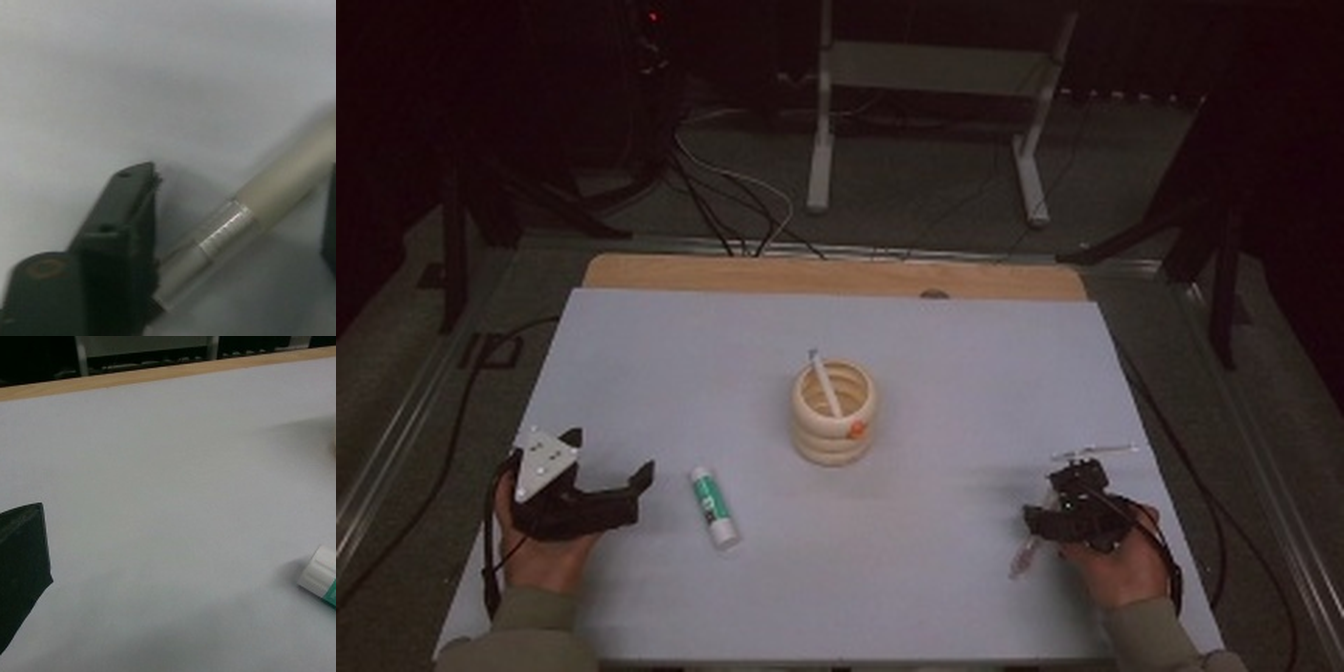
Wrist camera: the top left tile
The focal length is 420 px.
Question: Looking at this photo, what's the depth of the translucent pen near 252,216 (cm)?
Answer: 10.7 centimetres.

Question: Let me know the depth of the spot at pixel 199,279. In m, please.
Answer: 0.106 metres.

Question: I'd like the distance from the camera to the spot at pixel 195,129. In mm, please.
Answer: 114 millimetres.

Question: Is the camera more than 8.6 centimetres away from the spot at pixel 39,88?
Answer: Yes.

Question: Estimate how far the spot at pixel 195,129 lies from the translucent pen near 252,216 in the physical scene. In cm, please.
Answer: 2.8 centimetres.

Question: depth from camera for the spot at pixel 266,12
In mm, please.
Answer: 119 millimetres.

